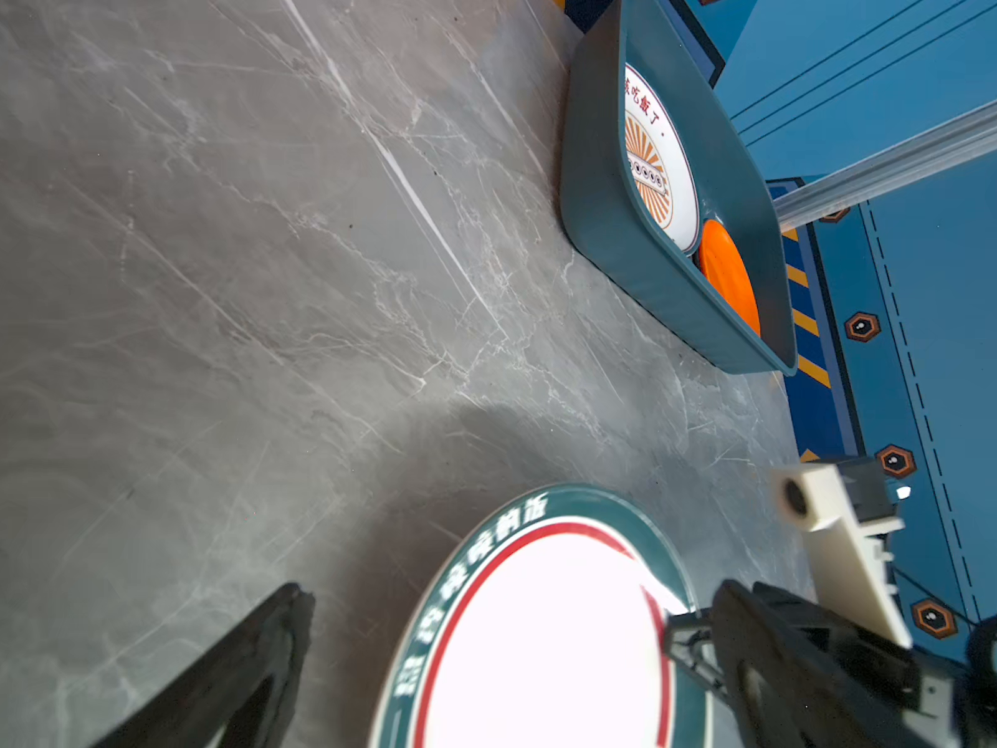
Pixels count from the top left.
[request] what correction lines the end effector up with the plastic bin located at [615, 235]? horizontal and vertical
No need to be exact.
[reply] 8 centimeters right / 3 centimeters up
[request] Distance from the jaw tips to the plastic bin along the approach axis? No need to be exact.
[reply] 24 centimeters
